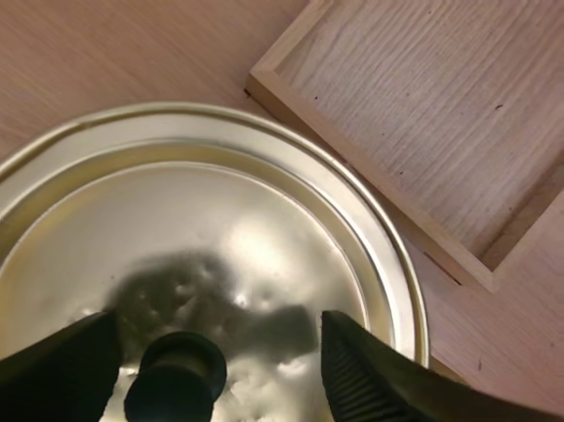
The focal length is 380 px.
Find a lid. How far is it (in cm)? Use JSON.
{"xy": [233, 224], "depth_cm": 12.7}
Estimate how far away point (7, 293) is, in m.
0.123
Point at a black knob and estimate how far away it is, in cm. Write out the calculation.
Location: (176, 389)
Edges: (138, 373), (212, 406)
Span in pixels = √((212 − 138)² + (406 − 373)²) = 81 px
Physical span ≈ 2.1 cm
Depth = focal length × physical span / span in pixels = 380 × 2.1 / 81 = 9.9 cm
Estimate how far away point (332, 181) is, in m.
0.127
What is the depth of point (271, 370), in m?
0.129
